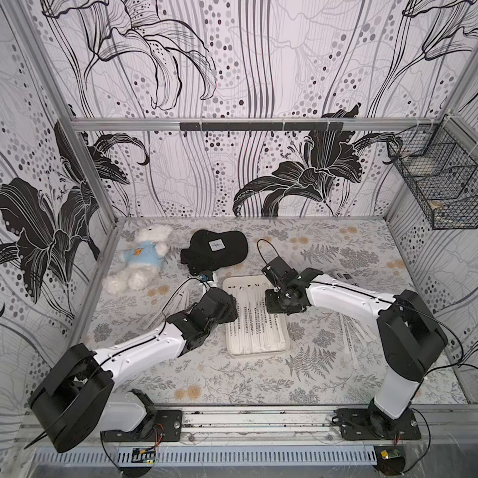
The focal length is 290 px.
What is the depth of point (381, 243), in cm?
115.5
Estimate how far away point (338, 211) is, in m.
1.266
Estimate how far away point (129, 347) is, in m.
0.504
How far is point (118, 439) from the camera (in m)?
0.746
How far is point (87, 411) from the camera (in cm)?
42.2
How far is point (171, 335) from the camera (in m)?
0.577
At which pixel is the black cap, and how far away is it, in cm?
(207, 250), 108.7 cm
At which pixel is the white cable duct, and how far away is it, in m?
(42, 457), 0.723 m
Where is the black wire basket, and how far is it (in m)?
(453, 177), 0.906 m
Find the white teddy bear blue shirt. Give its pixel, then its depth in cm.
(143, 259), 101.8 cm
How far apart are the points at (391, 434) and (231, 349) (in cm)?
44.4
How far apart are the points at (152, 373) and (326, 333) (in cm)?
53.9
